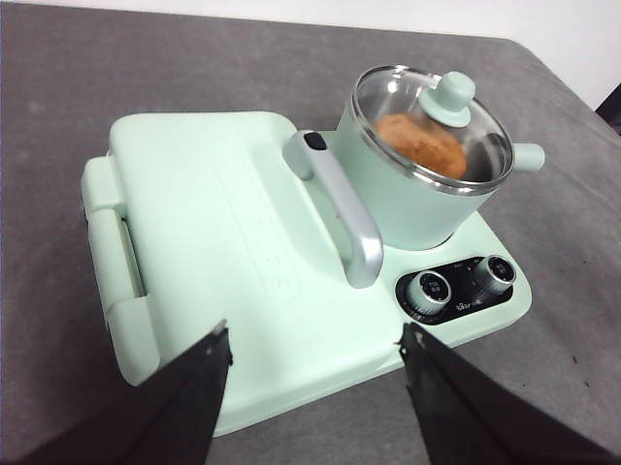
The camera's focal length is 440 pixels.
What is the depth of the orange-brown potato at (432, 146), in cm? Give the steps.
Real size: about 8.6 cm
Endpoints: (382, 118), (466, 166)
Size in the image = sqrt((466 - 382)^2 + (166 - 118)^2) = 97 px
Distance = focal length * real size / size in the image = 440 * 8.6 / 97 = 39.0 cm
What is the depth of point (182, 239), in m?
0.307
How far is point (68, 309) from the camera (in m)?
0.340
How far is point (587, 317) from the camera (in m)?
0.518
